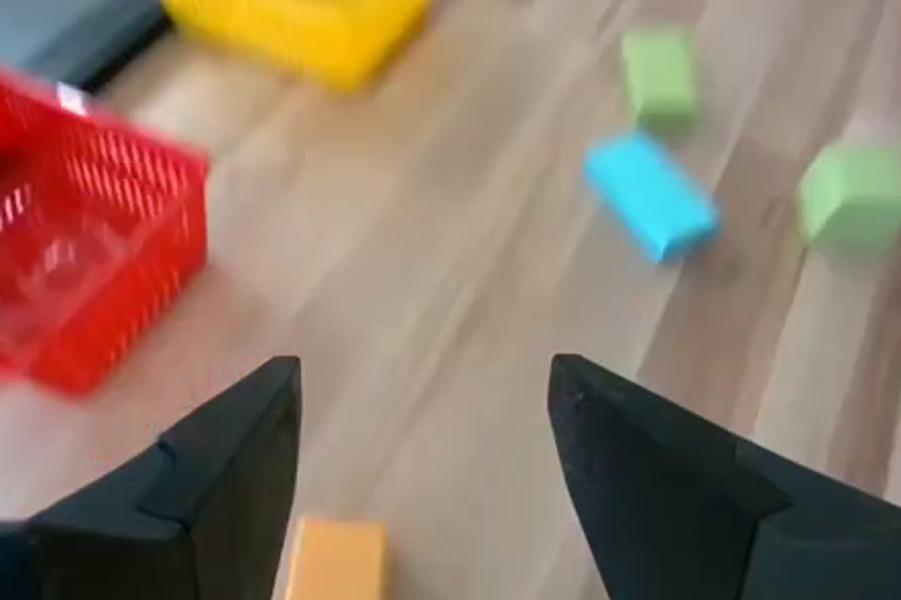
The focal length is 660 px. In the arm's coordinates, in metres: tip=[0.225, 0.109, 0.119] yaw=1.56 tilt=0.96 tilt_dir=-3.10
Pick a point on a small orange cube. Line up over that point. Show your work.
Small orange cube: at (336, 592)
Where the gripper would land: (437, 563)
Offset right in the image ≈ -0.031 m
Offset up in the image ≈ -0.013 m
Image right, in the arm's axes = (cos(yaw), sin(yaw)) = (cos(1.56), sin(1.56)) = (0.011, 1.000)
Image up, in the arm's axes = (-sin(yaw), cos(yaw)) = (-1.000, 0.011)
Move = offset right × image right + offset up × image up = -0.031 × (0.011, 1.000) + (-0.013) × (-1.000, 0.011) = (0.013, -0.031) m
Goal = tip + move = (0.225, 0.109) + (0.013, -0.031) = (0.238, 0.078) m
Distance to move = √(0.013² + (-0.031)²) = 0.034 m
Lined up already (within 0.02 m)? 0.034 ≥ 0.02, so no
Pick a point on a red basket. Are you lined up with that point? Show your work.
Red basket: at (7, 220)
Where the gripper would land: (437, 563)
Offset right in the image ≈ -0.204 m
Offset up in the image ≈ 0.160 m
Image right, in the arm's axes = (cos(yaw), sin(yaw)) = (cos(1.56), sin(1.56)) = (0.011, 1.000)
Image up, in the arm's axes = (-sin(yaw), cos(yaw)) = (-1.000, 0.011)
Move = offset right × image right + offset up × image up = -0.204 × (0.011, 1.000) + 0.160 × (-1.000, 0.011) = (-0.162, -0.202) m
Goal = tip + move = (0.225, 0.109) + (-0.162, -0.202) = (0.063, -0.093) m
Distance to move = √((-0.162)² + (-0.202)²) = 0.259 m
Lined up (within 0.02 m)? 0.259 ≥ 0.02, so no
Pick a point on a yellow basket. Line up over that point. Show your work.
Yellow basket: at (304, 15)
Where the gripper would land: (437, 563)
Offset right in the image ≈ -0.053 m
Offset up in the image ≈ 0.246 m
Image right, in the arm's axes = (cos(yaw), sin(yaw)) = (cos(1.56), sin(1.56)) = (0.011, 1.000)
Image up, in the arm's axes = (-sin(yaw), cos(yaw)) = (-1.000, 0.011)
Move = offset right × image right + offset up × image up = -0.053 × (0.011, 1.000) + 0.246 × (-1.000, 0.011) = (-0.247, -0.050) m
Goal = tip + move = (0.225, 0.109) + (-0.247, -0.050) = (-0.022, 0.059) m
Distance to move = √((-0.247)² + (-0.050)²) = 0.252 m
Lined up already (within 0.02 m)? 0.252 ≥ 0.02, so no
